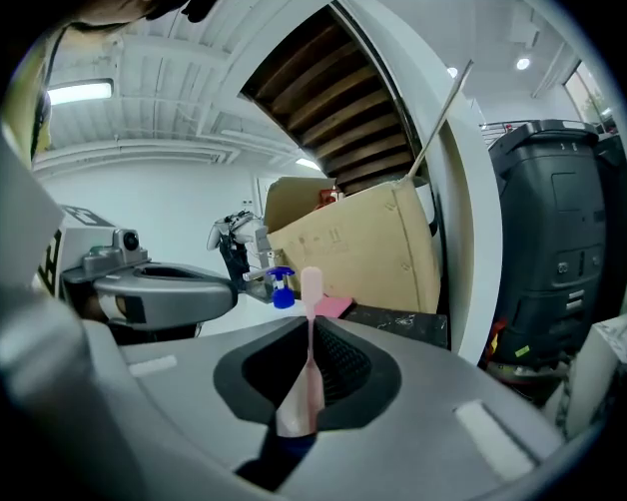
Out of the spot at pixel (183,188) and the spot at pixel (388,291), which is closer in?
spot at pixel (388,291)
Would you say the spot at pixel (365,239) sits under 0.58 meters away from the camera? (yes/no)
Yes.
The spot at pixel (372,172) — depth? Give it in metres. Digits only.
1.83
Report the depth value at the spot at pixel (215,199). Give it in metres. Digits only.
2.21
